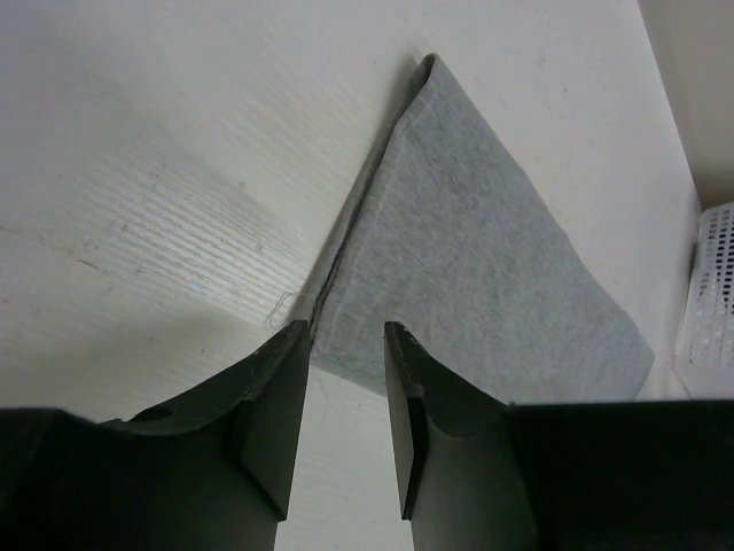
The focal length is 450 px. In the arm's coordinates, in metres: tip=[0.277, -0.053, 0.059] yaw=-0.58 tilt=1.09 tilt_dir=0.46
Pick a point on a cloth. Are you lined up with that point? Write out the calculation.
Cloth: at (450, 247)
Going straight down, the gripper lands at: (266, 322)
Gap right in the picture ≈ 0.122 m
Gap up in the picture ≈ 0.036 m
Picture right, in the arm's axes = (cos(yaw), sin(yaw)) = (cos(-0.58), sin(-0.58)) = (0.836, -0.548)
Picture up, in the arm's axes = (-sin(yaw), cos(yaw)) = (0.548, 0.836)
Move = gap right * picture right + gap up * picture up = 0.122 * (0.836, -0.548) + 0.036 * (0.548, 0.836) = (0.122, -0.037) m
Goal = tip + move = (0.277, -0.053) + (0.122, -0.037) = (0.399, -0.090) m
Distance to move = sqrt(0.122^2 + (-0.037)^2) = 0.127 m
Lined up (within 0.02 m)? 0.127 >= 0.02, so no
